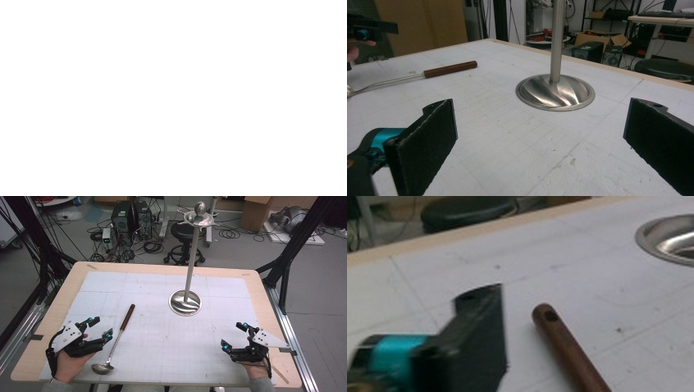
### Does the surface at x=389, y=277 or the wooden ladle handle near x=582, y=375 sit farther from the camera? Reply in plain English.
The surface at x=389, y=277 is deeper.

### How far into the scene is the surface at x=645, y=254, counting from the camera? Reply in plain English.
Roughly 0.372 meters from the viewpoint.

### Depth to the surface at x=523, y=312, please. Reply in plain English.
Depth: 0.299 meters.

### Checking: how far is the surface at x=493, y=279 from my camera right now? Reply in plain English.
0.354 meters.

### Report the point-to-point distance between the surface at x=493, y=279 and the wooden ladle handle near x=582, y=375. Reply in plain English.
Somewhere around 0.167 meters.

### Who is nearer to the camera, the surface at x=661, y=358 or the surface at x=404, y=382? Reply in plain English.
Pretty sure it's the surface at x=404, y=382.

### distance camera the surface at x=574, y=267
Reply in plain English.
Somewhere near 0.360 meters.

